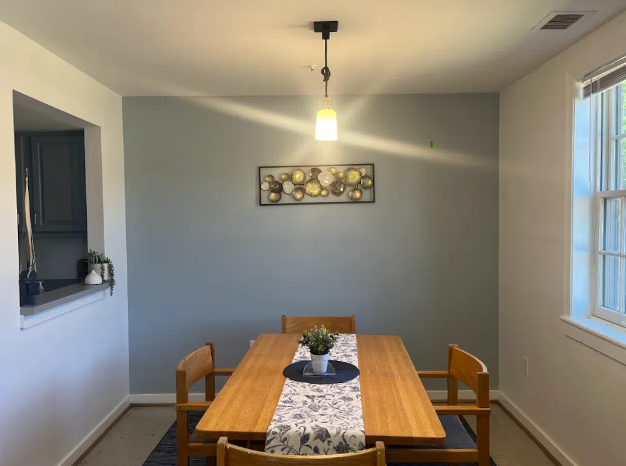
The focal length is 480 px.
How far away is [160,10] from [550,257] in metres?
2.56

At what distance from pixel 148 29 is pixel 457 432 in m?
2.41

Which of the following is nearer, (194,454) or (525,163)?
(194,454)

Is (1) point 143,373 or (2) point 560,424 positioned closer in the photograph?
(2) point 560,424

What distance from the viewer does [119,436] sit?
10.8 ft

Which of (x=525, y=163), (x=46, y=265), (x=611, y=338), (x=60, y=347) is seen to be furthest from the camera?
(x=46, y=265)

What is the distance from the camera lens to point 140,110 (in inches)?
147

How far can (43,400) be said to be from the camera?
259 centimetres

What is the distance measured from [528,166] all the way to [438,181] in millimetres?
699

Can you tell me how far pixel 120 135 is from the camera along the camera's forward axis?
368cm

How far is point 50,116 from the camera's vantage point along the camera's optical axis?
2.98m

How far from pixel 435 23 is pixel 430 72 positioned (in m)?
0.85

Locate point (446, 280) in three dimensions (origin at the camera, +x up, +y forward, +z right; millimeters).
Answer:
(-376, 3772, 1049)

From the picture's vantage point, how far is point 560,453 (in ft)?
9.21

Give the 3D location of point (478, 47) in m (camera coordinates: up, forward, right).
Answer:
(1.04, 2.70, 0.93)

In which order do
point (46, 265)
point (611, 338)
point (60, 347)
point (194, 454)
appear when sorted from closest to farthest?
point (194, 454), point (611, 338), point (60, 347), point (46, 265)

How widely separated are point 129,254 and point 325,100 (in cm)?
224

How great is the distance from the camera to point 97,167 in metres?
3.33

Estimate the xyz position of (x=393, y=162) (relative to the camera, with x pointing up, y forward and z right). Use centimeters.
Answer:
(56, 375, 63)

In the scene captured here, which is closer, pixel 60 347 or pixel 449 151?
pixel 60 347

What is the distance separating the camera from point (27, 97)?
2.47m

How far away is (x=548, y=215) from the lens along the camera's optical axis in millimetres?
2980

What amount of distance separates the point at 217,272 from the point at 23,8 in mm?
2186
